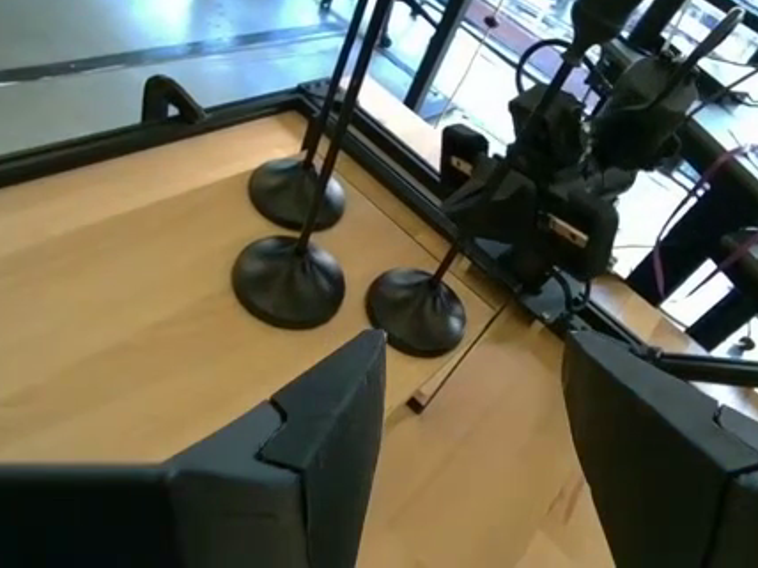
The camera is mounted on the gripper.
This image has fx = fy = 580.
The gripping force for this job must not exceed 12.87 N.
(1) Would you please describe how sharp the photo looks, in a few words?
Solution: Slightly soft and a little blurry.
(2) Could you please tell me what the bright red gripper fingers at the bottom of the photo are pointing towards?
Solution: The gripper fingers at the bottom of the photo are dark grey or black, not bright red.
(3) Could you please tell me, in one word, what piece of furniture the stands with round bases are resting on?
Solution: Table
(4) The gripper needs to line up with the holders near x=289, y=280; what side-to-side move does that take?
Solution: 8.7 cm left
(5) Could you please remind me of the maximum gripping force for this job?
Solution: The maximum gripping force for this job is 12.87 N.
